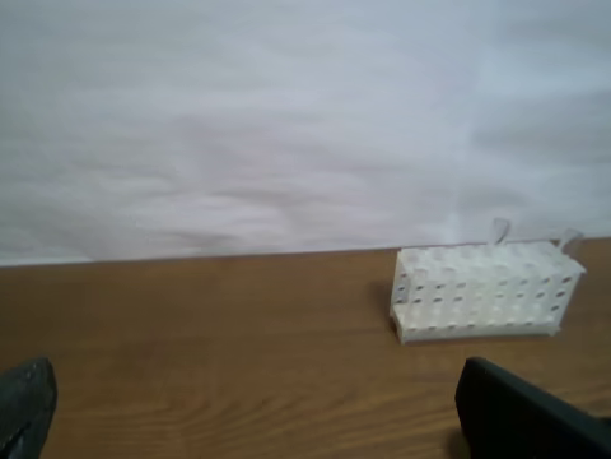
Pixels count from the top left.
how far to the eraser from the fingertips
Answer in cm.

No eraser visible

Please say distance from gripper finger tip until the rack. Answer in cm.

42.5 centimeters

